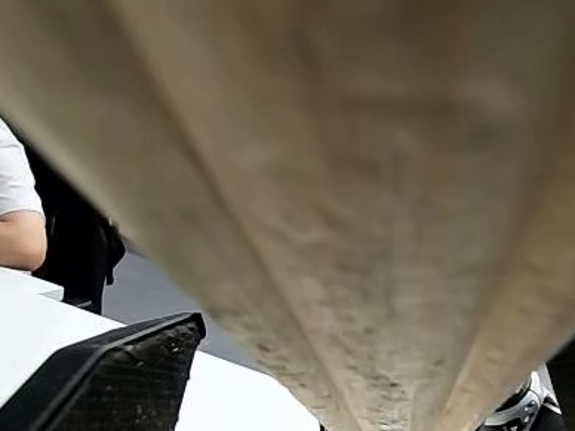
Prompt: the point at (212, 21) further than 100 mm from cam
Format: JSON
Response: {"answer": false}

Prompt: Find the depth of the point at (563, 409). (Unit: millimetres) No need to be exact. Format: JSON
Response: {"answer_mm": 71}

Prompt: How far is the point at (571, 342) from where the picture was taken? (Unit: millimetres) No need to be exact. Format: JSON
Response: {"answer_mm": 69}

Prompt: Straight-line distance, the point at (100, 396) to the point at (571, 342)? (Unit: millimetres) No need to be exact. Format: JSON
Response: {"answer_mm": 75}

Prompt: closer to camera: the point at (449, 147) or the point at (85, 357)? Format: JSON
Response: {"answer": "point at (449, 147)"}

Prompt: From the camera's point of view, is the point at (147, 400) more than 200 mm away? Format: JSON
Response: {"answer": false}

Prompt: please estimate depth for the point at (100, 396)
(Unit: millimetres) No need to be exact. Format: JSON
Response: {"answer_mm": 64}

Prompt: Say how far the point at (449, 147) is from the point at (147, 400). (Unit: millimetres) No need to be exact. Format: JSON
Response: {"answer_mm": 62}

